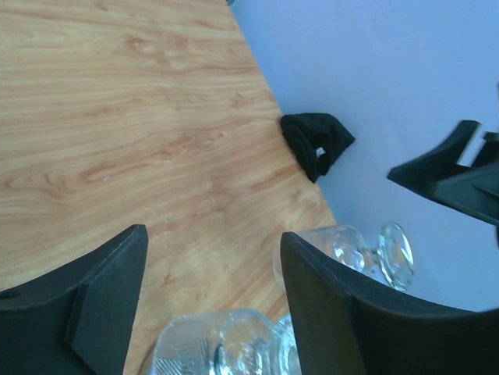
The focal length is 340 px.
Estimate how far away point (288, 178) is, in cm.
72.7
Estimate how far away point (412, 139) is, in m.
0.733
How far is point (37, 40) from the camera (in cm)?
42.2
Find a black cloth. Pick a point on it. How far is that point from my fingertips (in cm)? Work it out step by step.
Where the fingertips would meet: pixel (211, 233), depth ~ 14.9 cm
Black cloth: pixel (313, 130), depth ~ 74.0 cm
Forward = object depth - fingertip depth = 74.0 - 14.9 = 59.1 cm
Right of the fingertips ~ 22.1 cm
Down from the fingertips ~ -15.0 cm
Straight-line distance = sqrt(forward**2 + right**2 + down**2) = sqrt(59.1**2 + 22.1**2 + (-15.0)**2) = 64.9 cm
